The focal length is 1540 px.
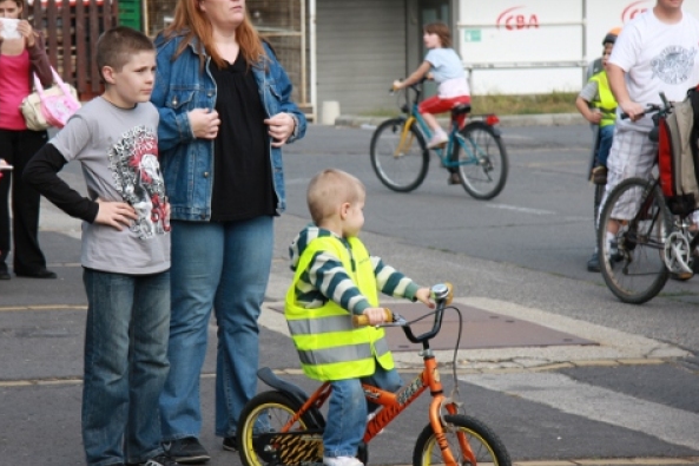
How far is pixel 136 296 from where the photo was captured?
569cm

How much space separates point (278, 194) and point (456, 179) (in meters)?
9.84

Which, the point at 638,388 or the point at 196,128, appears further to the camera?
the point at 638,388

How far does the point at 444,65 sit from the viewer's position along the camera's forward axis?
16.6 metres

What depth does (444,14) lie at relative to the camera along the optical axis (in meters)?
31.4

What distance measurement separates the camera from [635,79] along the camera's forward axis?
10.2 meters

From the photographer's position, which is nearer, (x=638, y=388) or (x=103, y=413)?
(x=103, y=413)

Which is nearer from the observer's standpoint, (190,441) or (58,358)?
(190,441)

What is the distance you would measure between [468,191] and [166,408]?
9.90 metres

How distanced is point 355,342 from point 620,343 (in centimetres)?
348

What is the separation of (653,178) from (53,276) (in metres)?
4.05

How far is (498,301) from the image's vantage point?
9877 mm

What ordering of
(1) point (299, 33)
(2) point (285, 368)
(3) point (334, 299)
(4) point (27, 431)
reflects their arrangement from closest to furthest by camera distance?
(3) point (334, 299)
(4) point (27, 431)
(2) point (285, 368)
(1) point (299, 33)

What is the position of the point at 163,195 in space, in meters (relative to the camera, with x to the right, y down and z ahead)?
(-0.69, -0.14, 5.69)

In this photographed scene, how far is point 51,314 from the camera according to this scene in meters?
9.17

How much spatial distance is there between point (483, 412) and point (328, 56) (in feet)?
85.3

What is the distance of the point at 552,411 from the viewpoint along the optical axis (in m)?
7.00

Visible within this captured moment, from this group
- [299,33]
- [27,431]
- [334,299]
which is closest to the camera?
[334,299]

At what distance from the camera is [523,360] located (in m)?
8.07

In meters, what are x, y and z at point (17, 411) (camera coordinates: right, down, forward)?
(-1.48, 0.79, 6.87)

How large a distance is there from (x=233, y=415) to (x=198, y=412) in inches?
6.6

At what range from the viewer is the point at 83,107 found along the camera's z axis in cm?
563

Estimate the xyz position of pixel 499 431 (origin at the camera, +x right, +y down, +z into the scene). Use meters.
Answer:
(0.64, 0.85, 6.61)
